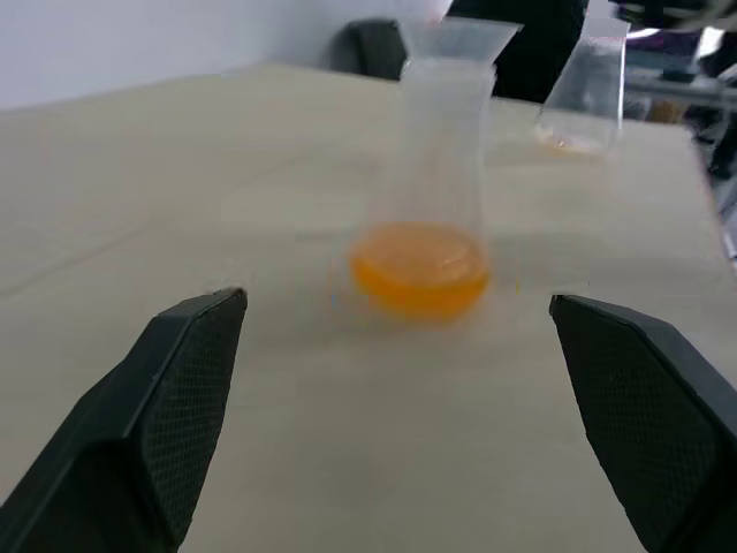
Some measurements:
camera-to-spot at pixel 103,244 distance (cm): 31.2
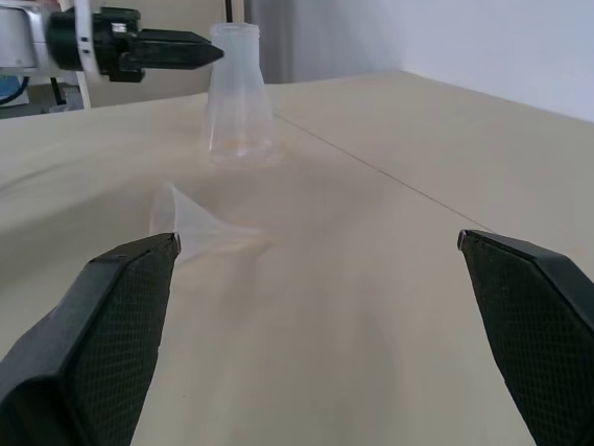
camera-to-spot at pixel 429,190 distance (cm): 39.5
